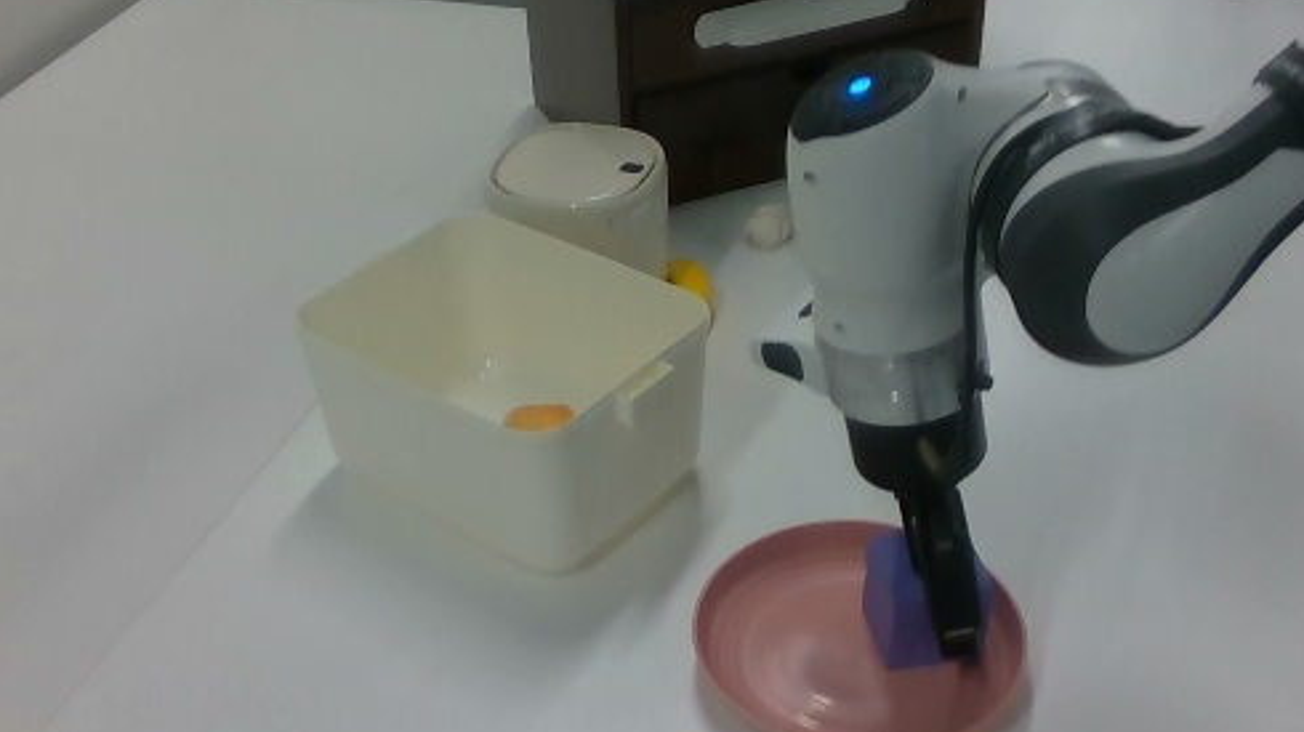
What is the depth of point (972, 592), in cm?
86.9
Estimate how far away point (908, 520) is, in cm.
90.4
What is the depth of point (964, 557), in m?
0.858
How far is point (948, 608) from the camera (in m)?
0.891
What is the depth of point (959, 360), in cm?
82.0
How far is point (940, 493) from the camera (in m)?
0.872
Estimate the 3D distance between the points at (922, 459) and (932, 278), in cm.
11.5
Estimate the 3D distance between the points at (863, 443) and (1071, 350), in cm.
16.1
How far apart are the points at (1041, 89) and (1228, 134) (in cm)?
10.3
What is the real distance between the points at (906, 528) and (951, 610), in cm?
5.1
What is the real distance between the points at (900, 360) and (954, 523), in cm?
11.9
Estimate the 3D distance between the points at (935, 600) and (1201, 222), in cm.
26.7
